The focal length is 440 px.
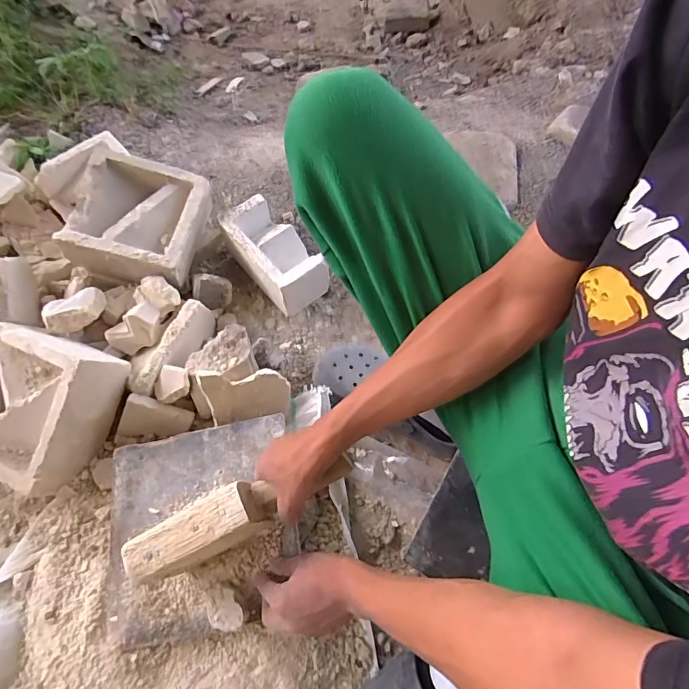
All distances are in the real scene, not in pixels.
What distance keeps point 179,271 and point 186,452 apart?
0.308 metres

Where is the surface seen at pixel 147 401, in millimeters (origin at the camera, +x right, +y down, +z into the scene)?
(-293, 85, 662)

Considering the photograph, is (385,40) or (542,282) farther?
(385,40)

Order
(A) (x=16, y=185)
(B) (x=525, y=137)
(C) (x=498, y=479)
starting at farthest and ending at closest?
(B) (x=525, y=137) → (A) (x=16, y=185) → (C) (x=498, y=479)

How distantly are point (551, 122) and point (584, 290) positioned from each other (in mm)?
878

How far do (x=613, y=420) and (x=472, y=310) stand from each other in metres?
0.136

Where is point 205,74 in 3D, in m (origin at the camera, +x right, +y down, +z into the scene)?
(-0.490, -0.949, 1.538)

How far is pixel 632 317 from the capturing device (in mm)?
283

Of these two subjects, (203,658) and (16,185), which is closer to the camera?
(203,658)

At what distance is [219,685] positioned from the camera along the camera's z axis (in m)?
0.521

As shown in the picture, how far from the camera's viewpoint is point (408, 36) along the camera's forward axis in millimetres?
1627

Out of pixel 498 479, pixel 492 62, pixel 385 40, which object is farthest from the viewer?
pixel 385 40

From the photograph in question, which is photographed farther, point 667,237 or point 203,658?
point 203,658

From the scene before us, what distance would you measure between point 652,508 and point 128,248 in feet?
2.460

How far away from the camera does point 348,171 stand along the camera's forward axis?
39.0cm

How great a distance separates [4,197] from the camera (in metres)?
0.810

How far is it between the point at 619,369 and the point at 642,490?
8.2 centimetres

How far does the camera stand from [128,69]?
1456mm

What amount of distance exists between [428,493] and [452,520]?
0.130 metres

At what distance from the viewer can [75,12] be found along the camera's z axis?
58.54 inches

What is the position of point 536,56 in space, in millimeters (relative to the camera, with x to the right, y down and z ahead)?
(546, -820, 1251)

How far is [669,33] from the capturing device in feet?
0.723

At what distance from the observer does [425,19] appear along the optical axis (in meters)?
1.643
